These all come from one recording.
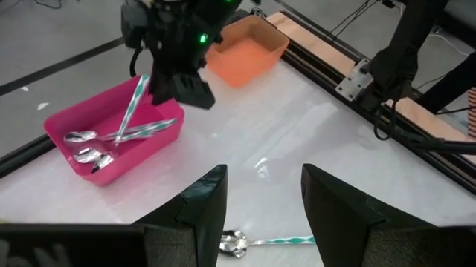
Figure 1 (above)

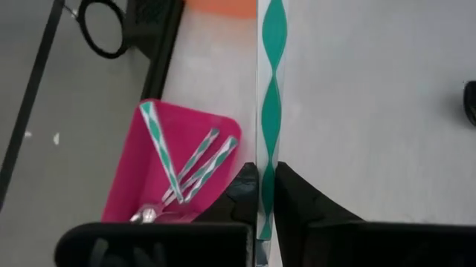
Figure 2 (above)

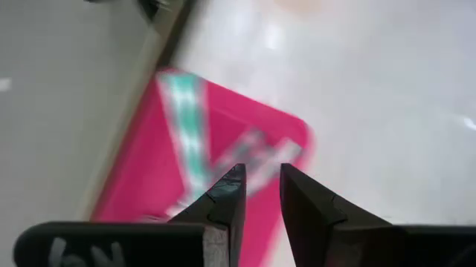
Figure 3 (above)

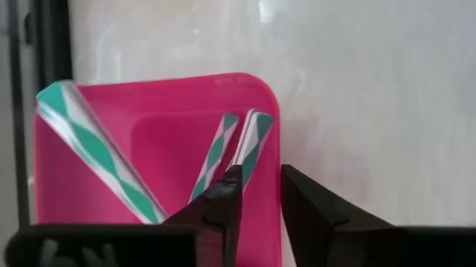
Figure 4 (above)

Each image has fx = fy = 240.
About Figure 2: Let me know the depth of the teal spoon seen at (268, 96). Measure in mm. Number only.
88
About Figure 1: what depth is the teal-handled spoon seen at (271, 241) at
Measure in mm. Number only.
392
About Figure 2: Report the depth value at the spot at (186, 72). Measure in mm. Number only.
346
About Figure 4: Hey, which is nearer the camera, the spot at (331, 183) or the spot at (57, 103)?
spot at (57, 103)
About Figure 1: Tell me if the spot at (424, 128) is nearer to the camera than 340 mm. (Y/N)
N
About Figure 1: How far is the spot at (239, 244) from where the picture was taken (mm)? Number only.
382
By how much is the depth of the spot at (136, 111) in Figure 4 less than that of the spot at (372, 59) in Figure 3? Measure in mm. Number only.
95
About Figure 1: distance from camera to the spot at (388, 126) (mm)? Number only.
561
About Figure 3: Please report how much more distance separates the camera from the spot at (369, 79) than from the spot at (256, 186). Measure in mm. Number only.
48
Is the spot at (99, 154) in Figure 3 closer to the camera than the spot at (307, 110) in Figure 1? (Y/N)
Y
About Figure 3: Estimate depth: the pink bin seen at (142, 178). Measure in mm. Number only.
226
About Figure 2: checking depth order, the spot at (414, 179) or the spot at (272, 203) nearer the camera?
spot at (272, 203)
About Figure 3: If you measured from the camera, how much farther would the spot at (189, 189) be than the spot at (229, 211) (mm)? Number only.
153
